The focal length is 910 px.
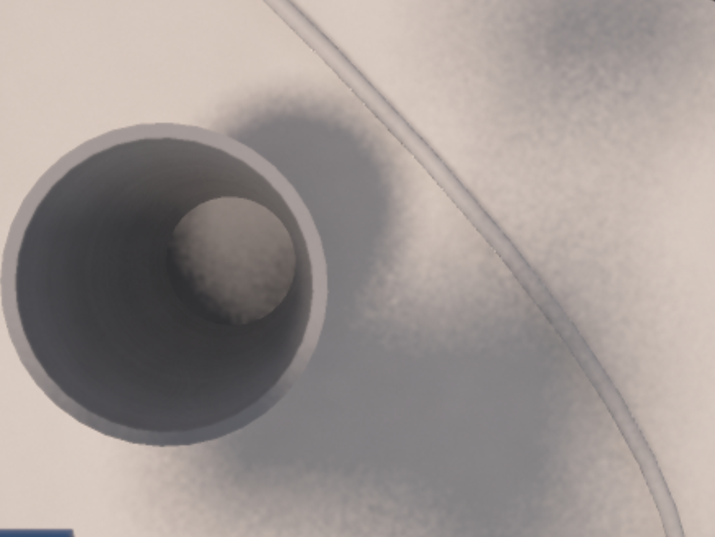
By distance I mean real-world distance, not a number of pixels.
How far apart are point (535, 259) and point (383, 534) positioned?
0.102m

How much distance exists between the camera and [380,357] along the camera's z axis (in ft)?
0.960

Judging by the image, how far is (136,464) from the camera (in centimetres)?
29.4

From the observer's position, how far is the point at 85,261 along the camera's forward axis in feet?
0.728

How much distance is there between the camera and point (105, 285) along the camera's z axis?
0.235 metres

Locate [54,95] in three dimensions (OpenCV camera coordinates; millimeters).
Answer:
(-94, -54, 287)

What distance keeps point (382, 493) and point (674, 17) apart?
0.586 ft

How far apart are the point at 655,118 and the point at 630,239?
0.129 ft

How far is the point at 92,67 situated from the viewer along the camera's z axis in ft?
0.941

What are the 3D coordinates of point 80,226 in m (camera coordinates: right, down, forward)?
(-0.064, -0.010, 0.213)

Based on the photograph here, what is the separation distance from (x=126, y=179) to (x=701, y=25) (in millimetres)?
187

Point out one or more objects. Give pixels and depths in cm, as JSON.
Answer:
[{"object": "cup", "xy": [164, 284], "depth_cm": 28.1}]

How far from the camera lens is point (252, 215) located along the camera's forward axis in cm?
28.6

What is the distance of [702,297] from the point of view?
0.958 ft

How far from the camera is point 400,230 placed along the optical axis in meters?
0.290
